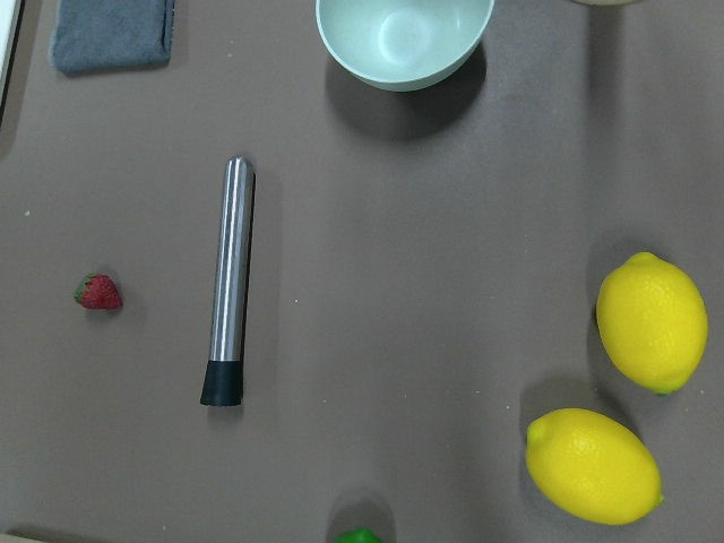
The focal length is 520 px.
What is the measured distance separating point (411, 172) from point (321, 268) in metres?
0.11

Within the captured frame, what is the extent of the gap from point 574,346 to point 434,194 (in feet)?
0.52

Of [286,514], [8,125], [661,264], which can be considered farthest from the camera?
[8,125]

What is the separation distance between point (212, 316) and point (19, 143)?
0.28m

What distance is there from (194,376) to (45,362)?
149 mm

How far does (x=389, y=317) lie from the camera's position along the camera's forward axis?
417mm

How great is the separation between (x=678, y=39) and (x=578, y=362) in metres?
0.26

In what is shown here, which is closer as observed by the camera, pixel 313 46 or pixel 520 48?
pixel 520 48

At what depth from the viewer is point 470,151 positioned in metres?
0.42

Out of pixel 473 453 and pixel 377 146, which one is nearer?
pixel 473 453

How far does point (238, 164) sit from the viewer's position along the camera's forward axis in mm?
439

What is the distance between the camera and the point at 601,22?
1.352 ft

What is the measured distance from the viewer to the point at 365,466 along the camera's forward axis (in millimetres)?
407

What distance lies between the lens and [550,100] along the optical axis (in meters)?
0.41

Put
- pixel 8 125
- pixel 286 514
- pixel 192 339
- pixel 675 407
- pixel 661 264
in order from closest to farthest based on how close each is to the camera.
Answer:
1. pixel 661 264
2. pixel 675 407
3. pixel 286 514
4. pixel 192 339
5. pixel 8 125

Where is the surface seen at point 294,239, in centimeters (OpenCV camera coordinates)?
(-5.8, -2.6, 44.1)

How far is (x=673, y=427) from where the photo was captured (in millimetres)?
367

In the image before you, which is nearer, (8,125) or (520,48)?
(520,48)

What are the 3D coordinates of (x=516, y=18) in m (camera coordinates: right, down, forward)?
(0.125, -0.205, 0.426)

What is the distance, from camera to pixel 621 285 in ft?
1.12

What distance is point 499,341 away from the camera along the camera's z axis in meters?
0.40

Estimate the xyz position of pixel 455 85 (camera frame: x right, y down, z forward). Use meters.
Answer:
(0.076, -0.152, 0.430)

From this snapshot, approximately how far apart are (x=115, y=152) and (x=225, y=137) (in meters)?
0.11
